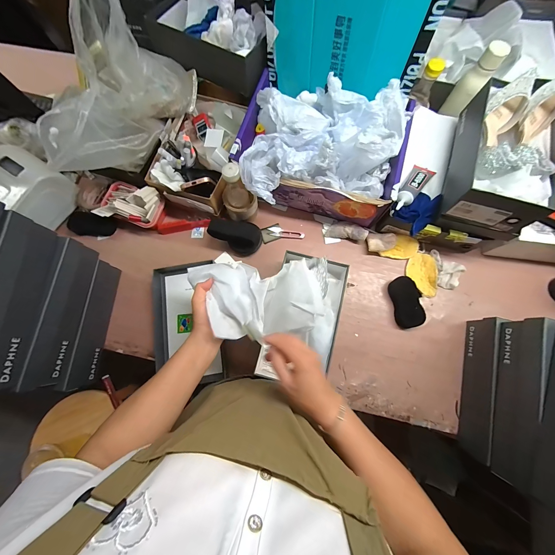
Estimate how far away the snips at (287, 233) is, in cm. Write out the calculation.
Edge pixels: (266, 228), (303, 238)
Physical size: about 10.9 cm
Size in the image = sqrt((303 - 266)^2 + (238 - 228)^2) = 38 px
Focal length: about 250 px
Depth = focal length * physical size / size in the image = 250 * 10.9 / 38 = 71.7 cm
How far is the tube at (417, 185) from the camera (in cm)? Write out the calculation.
Edge pixels: (427, 169), (395, 209)
Physical size: about 12.5 cm
Size in the image = sqrt((427 - 395)^2 + (209 - 169)^2) = 51 px
Depth = focal length * physical size / size in the image = 250 * 12.5 / 51 = 61.3 cm
